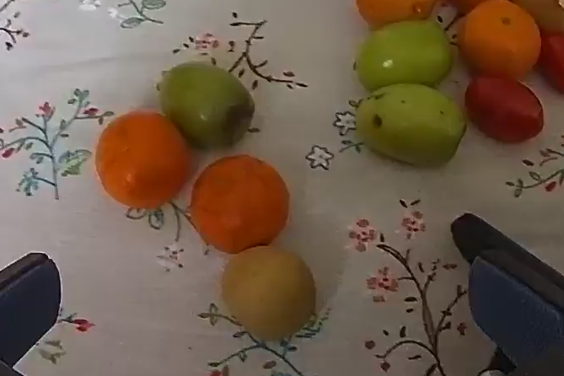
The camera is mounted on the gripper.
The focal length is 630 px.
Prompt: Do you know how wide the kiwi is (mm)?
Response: 30

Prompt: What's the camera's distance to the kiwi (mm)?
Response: 177

